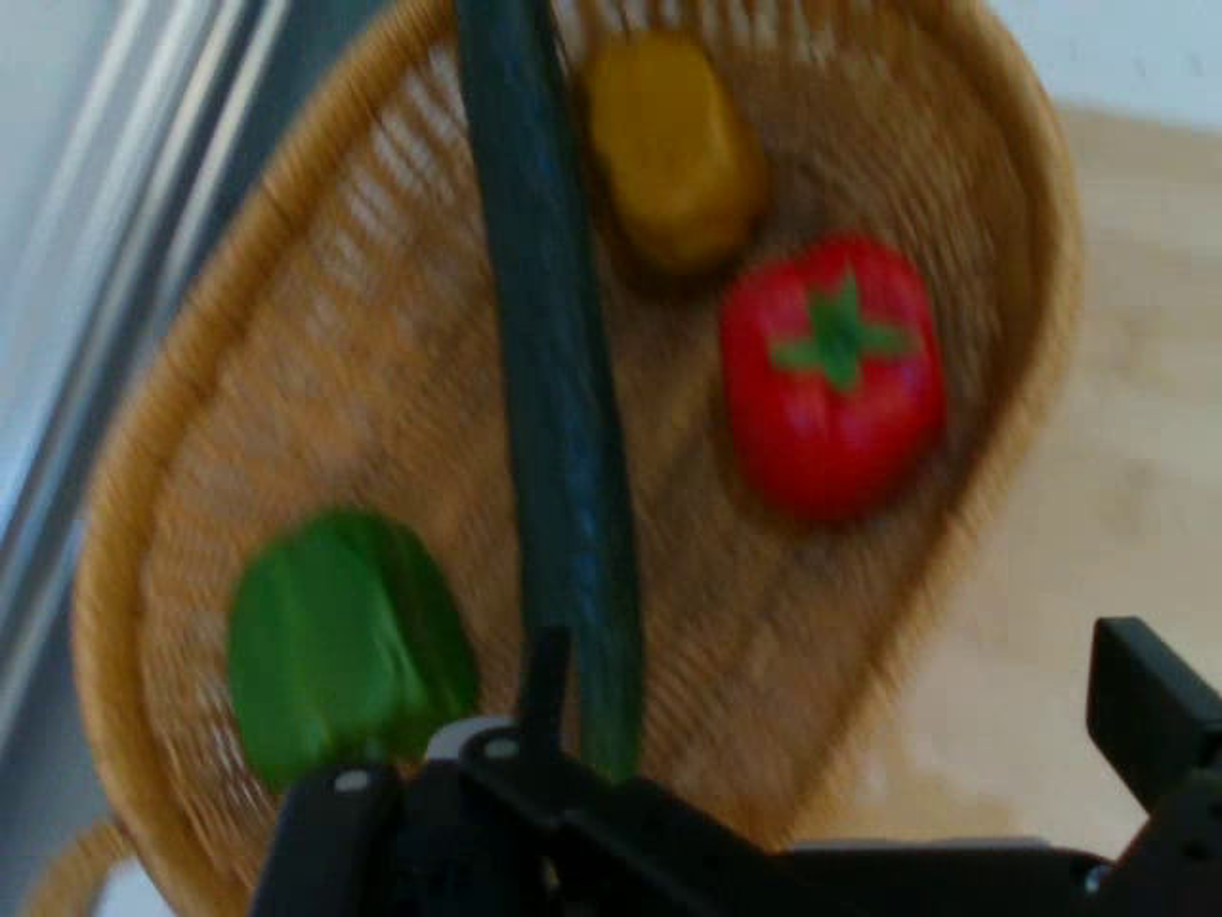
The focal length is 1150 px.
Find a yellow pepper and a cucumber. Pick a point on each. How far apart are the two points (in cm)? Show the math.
Yellow pepper: pixel (676, 151), depth: about 38.6 cm
Cucumber: pixel (566, 440), depth: about 36.9 cm
Gap across the image: about 10.3 cm
Depth gap = 38.6 - 36.9 = 1.7 cm
Total distance = sqrt(gap across the image^2 + depth gap^2) = sqrt(10.3^2 + 1.7^2) = 10.4 cm
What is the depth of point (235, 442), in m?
0.43
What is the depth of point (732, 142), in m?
0.38
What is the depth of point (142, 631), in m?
0.41
